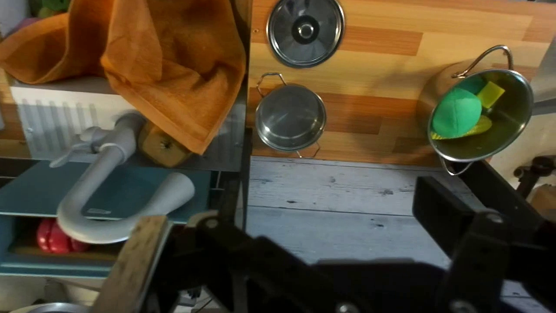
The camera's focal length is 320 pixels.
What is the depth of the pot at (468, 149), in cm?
40.8
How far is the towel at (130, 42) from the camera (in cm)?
41.8
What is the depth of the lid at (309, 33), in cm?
40.5
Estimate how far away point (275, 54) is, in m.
0.415
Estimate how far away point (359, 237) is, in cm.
37.4
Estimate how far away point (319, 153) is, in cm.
49.2
